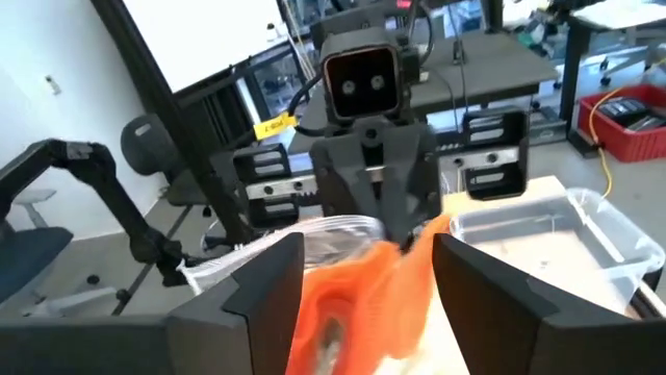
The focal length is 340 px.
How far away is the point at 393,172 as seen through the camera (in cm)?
16.8

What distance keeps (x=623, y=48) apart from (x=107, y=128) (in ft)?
14.562

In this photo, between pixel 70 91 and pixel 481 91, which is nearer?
pixel 481 91

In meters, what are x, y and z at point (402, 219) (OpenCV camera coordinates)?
(0.028, 0.013, 0.144)

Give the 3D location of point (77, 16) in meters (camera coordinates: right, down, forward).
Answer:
(-1.935, -1.287, 2.477)

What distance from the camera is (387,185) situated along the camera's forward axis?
0.160 metres

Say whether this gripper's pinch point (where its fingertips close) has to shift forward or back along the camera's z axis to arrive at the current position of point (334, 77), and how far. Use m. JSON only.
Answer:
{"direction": "forward", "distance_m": 0.091}

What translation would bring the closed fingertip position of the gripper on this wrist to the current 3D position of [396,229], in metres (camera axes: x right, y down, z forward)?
(0.014, -0.002, 0.030)

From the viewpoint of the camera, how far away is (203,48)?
2.684 meters

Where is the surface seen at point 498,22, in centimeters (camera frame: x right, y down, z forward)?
(62.5, -64.4, 128.8)

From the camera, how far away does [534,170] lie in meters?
2.213

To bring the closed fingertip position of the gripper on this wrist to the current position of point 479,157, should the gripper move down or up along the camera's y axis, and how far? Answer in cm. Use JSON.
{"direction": "up", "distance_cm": 3.7}

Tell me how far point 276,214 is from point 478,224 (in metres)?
0.659

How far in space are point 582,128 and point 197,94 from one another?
2897mm

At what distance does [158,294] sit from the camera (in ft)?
6.995

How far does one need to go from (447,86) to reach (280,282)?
99.0cm

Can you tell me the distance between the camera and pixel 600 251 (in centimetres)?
63.9

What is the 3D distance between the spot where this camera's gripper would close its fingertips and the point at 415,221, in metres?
0.064

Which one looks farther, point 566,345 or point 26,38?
point 26,38

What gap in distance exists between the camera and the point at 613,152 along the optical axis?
2.108 meters

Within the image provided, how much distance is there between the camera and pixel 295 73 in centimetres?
330.2

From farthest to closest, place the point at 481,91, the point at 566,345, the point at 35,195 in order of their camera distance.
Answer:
the point at 35,195 > the point at 481,91 > the point at 566,345

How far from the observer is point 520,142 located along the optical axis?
20.0cm

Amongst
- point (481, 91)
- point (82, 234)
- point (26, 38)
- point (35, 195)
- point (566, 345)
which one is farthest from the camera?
point (82, 234)

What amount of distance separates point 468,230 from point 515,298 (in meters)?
0.756

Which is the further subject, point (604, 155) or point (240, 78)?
point (240, 78)

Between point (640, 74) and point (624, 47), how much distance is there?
1.359 ft
